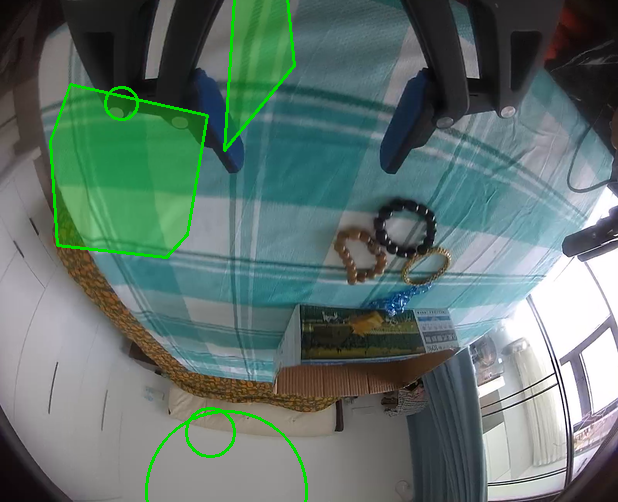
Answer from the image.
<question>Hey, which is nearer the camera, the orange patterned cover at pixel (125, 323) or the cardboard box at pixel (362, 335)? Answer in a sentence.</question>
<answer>The cardboard box is in front.</answer>
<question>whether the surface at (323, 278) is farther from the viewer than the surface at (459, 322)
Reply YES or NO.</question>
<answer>NO</answer>
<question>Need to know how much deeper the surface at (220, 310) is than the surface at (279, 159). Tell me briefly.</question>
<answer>5.7 inches behind.</answer>
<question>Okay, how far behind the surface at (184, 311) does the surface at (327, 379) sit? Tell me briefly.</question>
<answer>Just about 3.4 inches.</answer>
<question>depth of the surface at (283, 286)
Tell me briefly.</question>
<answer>Depth: 11.0 inches.</answer>
